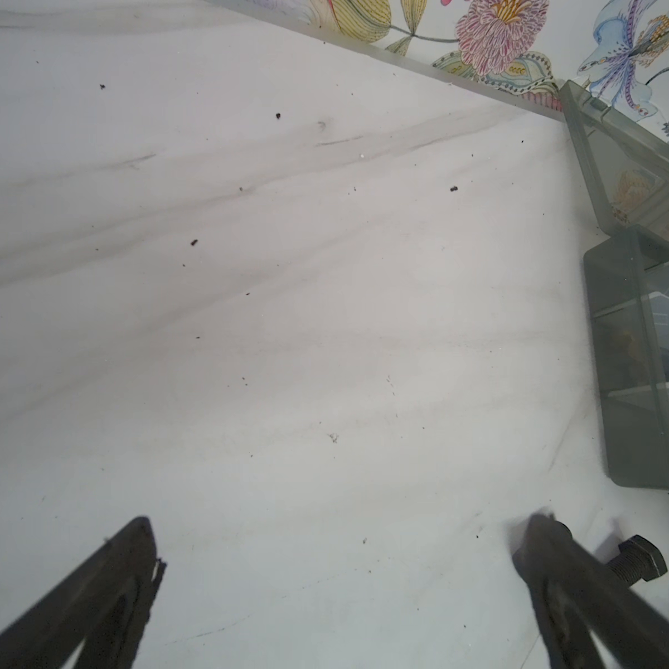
From the camera's own point of view, is the black hex-head screw at pixel (638, 563) toward its right or left?

right

Which direction of camera yaw, right or left, would bring the black hex-head screw at pixel (638, 563) closer to the middle of the image?

right

